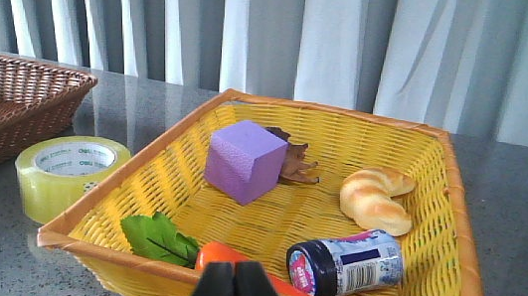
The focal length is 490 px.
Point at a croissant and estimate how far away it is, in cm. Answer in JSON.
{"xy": [367, 190], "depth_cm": 48.8}
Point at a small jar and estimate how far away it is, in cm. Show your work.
Pixel: (329, 269)
Endpoints: (290, 277), (401, 252)
Span in the image = √((401 − 290)² + (277 − 252)²) = 114 px
Physical span ≈ 9.0 cm
Distance = focal length × physical span / span in the image = 490 × 9.0 / 114 = 38.7 cm
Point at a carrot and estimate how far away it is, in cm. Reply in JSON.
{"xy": [214, 251], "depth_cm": 36.8}
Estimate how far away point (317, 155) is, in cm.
61.9
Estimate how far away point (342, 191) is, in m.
0.52
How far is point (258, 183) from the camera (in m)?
0.51
